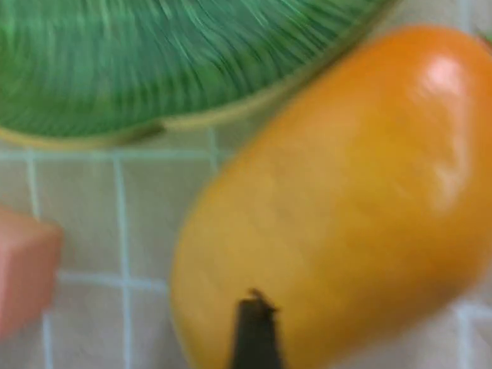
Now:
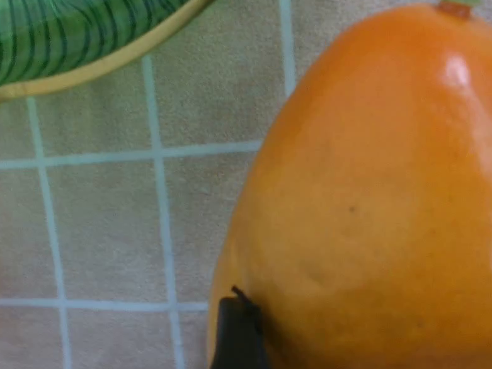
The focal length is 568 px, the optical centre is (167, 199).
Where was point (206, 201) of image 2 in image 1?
hidden
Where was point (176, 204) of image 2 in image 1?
hidden
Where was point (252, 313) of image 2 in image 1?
on the gripper
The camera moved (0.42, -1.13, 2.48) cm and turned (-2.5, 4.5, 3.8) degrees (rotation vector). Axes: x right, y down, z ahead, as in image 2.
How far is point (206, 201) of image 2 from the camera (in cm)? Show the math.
In image 1: hidden, so can't triangulate
Estimated depth ≈ 16.3 cm
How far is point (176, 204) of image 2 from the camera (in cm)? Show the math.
In image 1: hidden, so can't triangulate
Estimated depth ≈ 16.7 cm
